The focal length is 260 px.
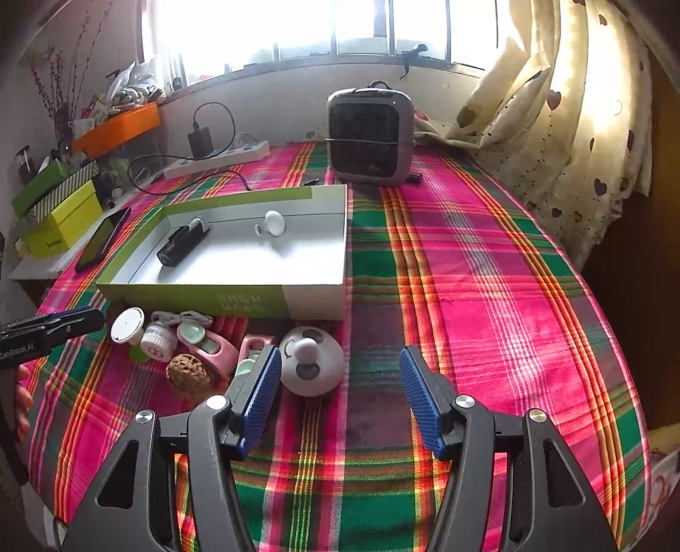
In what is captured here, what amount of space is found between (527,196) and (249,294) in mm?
705

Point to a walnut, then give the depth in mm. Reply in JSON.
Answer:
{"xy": [189, 376], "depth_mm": 126}

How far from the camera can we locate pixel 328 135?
310 millimetres

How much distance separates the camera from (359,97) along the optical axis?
0.26m

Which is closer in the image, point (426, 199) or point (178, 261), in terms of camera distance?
point (178, 261)

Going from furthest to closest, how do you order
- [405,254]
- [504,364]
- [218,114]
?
[218,114] > [405,254] > [504,364]

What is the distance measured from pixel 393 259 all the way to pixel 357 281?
42 millimetres

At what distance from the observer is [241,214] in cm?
28.2

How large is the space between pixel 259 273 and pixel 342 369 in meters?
0.12

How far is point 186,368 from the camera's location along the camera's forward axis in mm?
128

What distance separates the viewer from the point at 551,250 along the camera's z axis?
22.8cm

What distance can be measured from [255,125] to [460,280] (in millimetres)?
617

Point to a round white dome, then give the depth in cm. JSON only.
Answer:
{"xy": [313, 361], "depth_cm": 13.9}

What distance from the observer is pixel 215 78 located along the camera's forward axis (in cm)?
46.6

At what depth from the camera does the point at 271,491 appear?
0.10 metres

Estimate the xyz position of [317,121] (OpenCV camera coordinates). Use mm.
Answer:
(-48, -394, 542)

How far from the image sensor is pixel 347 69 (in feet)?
1.49

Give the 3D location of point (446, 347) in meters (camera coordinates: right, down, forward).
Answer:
(0.072, 0.042, 0.160)
